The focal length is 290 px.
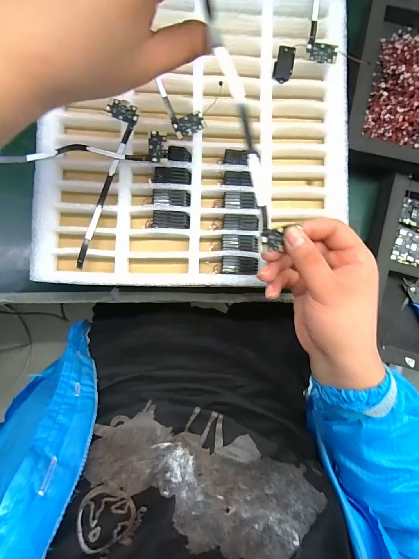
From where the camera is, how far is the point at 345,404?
0.26 m

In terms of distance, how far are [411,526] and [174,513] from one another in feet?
0.76

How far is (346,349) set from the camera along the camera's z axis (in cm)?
24.0

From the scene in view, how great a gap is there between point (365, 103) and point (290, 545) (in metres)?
0.47

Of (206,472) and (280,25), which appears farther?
(280,25)

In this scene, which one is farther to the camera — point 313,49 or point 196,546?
point 313,49

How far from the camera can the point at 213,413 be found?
0.28m

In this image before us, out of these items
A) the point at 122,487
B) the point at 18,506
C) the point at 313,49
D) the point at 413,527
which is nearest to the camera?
the point at 18,506

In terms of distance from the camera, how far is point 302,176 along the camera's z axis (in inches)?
13.84

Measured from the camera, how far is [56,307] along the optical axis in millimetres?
1054

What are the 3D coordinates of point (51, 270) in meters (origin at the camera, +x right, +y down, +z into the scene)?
(-0.165, -0.009, 0.301)

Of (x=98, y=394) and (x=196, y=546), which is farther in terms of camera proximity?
(x=98, y=394)

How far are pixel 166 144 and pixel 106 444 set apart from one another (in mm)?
296

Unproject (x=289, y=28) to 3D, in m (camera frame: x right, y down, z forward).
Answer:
(0.092, -0.287, 0.331)

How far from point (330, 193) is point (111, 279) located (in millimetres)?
264

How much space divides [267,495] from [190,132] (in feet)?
1.15

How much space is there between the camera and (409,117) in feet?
1.25

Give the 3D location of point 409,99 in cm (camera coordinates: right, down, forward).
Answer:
(26.0, -23.4, 37.7)

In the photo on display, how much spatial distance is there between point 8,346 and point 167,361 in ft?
3.31

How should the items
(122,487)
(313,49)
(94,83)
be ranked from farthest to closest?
(313,49)
(122,487)
(94,83)

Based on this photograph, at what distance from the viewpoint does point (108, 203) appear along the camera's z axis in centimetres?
31.1

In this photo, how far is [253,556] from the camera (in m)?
0.18

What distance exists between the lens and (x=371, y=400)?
25.1cm
